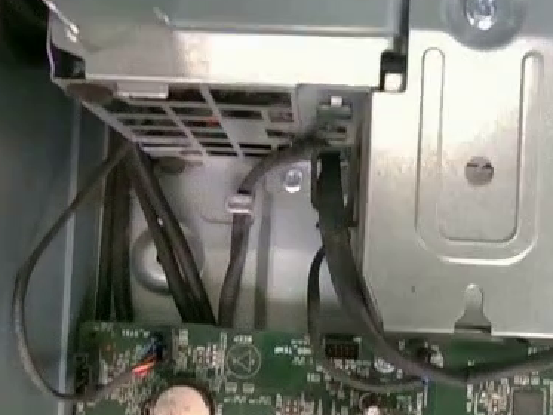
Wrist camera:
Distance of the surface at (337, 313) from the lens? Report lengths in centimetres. ~21.6 centimetres
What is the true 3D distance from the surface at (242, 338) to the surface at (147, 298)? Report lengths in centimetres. ~4.4 centimetres
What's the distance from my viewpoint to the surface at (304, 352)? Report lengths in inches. ~8.1 inches
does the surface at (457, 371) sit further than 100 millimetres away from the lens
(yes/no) Yes
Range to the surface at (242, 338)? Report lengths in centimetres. ~20.8 centimetres
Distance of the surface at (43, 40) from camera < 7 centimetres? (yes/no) No
